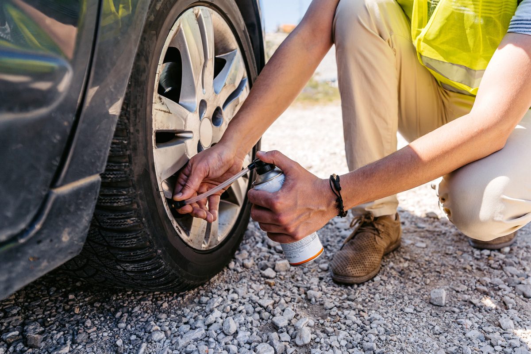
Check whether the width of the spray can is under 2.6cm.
no
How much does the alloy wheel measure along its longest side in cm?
43.2cm
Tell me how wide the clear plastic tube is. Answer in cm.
0.8cm
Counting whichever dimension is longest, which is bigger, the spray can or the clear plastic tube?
the spray can
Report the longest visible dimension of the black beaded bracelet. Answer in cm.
7.1cm
